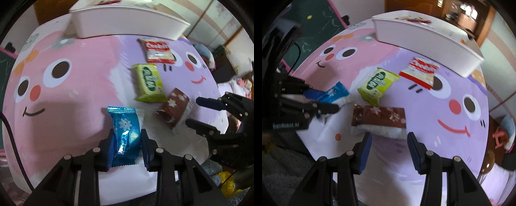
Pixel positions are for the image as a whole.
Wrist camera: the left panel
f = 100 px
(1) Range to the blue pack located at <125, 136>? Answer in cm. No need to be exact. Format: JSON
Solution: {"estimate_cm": 11}
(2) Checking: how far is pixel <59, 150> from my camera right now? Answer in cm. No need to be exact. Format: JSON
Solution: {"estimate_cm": 11}
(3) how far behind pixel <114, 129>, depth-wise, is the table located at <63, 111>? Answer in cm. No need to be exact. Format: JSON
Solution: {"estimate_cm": 2}
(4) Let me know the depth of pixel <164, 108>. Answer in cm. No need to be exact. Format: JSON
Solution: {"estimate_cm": 14}
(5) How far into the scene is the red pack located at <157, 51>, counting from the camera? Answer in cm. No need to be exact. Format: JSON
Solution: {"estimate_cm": 18}
